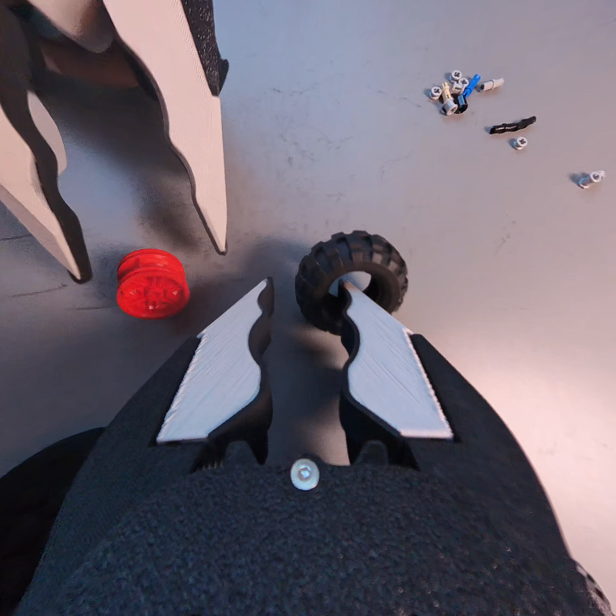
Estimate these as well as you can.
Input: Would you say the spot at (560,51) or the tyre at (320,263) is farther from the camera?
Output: the spot at (560,51)
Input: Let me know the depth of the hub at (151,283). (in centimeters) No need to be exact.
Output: ~12 centimeters
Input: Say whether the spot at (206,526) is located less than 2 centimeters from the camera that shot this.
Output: no
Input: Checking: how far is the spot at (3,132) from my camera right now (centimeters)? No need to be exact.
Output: ~9 centimeters
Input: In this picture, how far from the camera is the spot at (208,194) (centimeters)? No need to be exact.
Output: ~12 centimeters
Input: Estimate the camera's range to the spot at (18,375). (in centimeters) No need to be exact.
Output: ~14 centimeters
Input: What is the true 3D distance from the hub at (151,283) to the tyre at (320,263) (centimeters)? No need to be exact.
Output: ~8 centimeters
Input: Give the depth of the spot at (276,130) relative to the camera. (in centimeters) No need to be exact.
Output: ~18 centimeters
